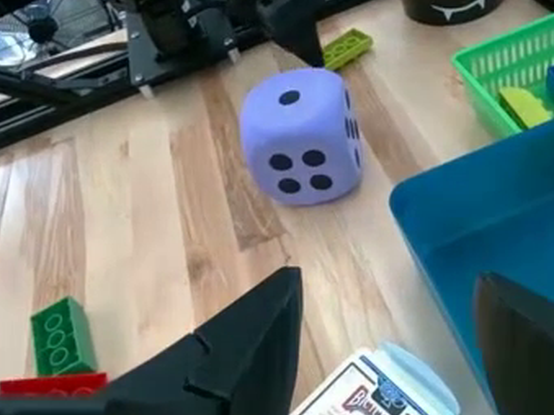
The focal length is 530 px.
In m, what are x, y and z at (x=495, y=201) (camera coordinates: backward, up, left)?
(-0.348, 0.004, -0.150)

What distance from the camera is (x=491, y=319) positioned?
0.091m

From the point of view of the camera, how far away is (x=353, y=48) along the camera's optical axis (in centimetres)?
53.5

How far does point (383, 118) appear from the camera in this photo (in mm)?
472

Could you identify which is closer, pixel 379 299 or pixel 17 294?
pixel 379 299

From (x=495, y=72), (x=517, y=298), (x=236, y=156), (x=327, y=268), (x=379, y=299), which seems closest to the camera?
(x=517, y=298)

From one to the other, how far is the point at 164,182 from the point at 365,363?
0.280 m

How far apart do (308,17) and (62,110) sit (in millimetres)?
342

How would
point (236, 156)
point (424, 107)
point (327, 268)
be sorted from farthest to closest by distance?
point (236, 156), point (424, 107), point (327, 268)

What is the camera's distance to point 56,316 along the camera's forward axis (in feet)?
1.346

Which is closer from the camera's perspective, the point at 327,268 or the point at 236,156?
the point at 327,268

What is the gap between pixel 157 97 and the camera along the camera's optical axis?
0.614m

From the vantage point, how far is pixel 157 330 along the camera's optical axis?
39.9cm

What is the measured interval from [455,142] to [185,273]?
24.1 cm

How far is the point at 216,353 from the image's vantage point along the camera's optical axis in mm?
70

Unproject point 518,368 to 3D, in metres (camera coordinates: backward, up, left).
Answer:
(-0.081, -0.026, -0.039)

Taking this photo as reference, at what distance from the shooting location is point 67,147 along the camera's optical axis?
60.2 centimetres

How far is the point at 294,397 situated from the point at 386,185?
0.585 ft

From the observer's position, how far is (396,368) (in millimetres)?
303

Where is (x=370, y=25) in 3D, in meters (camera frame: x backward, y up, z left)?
(-0.578, 0.203, -0.104)

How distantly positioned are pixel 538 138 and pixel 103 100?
19.12 inches

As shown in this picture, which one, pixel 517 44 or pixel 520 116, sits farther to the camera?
pixel 517 44

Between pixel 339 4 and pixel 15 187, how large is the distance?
1.331 feet
